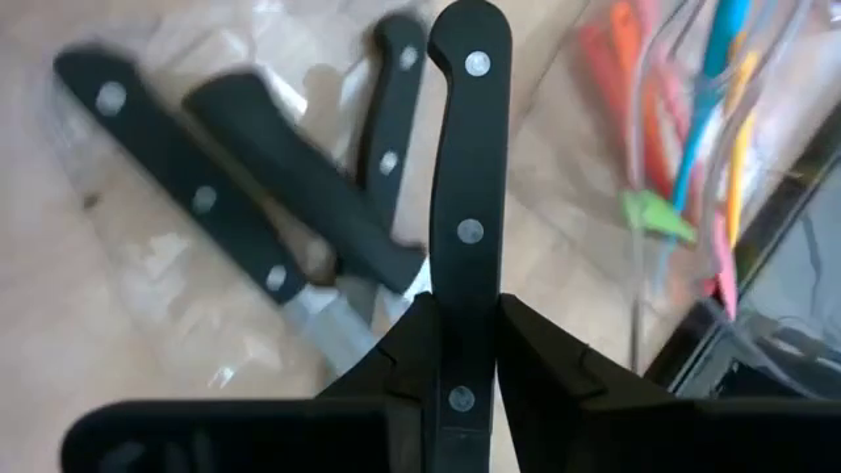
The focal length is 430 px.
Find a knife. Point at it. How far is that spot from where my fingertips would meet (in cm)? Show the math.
Where the fingertips would meet: pixel (463, 311), depth ~ 10.9 cm
Knife: pixel (97, 74), depth ~ 11.8 cm
Forward = object depth - fingertip depth = 11.8 - 10.9 = 0.9 cm
Right of the fingertips ~ -10.2 cm
Down from the fingertips ~ -6.5 cm
Total distance = sqrt(forward**2 + right**2 + down**2) = sqrt(0.9**2 + (-10.2)**2 + (-6.5)**2) = 12.1 cm
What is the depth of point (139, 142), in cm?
12.4
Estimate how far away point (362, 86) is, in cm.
17.2
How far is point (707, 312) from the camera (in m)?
0.326
